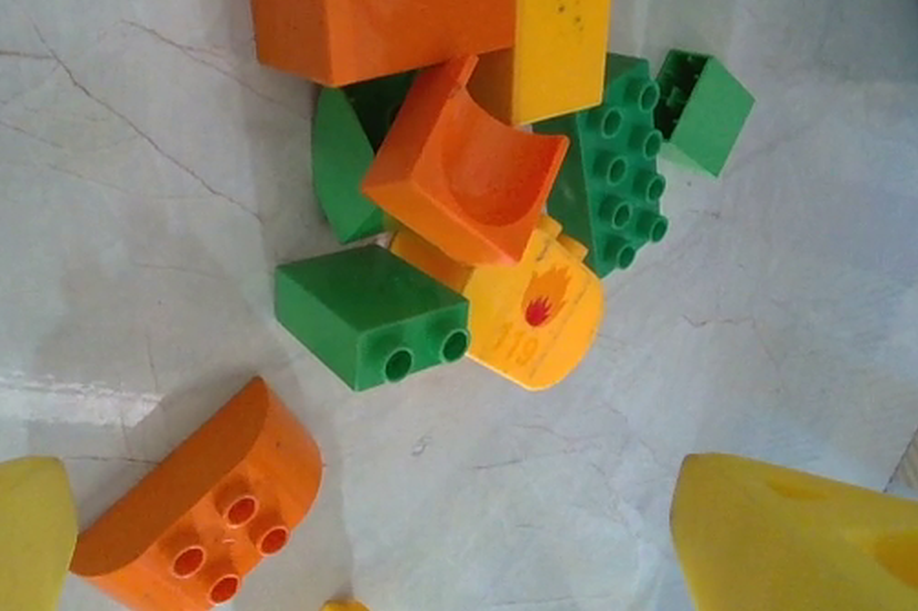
[request] Moving the long orange brick seen at <377, 10> horizontally to reach the orange half-round brick seen at <185, 507>: right or left?
[reply] Left.
[request] In the wrist camera's frame, what's the left/right, up/down and forward/back translation from the green brick seen at <368, 311> to the long orange brick seen at <377, 10>? Give it in meters. No need to be exact.
[reply] Right by 0.00 m, up by 0.06 m, back by 0.02 m.
[request] In the image, is the orange half-round brick seen at <185, 507> down or up with respect to the green brick seen at <368, 311>?
[reply] Down.
[request] Looking at this image, if the gripper moves 0.08 m forward, will the fingertips travel beyond the orange half-round brick seen at <185, 507>? Reply YES or NO.
[reply] YES.
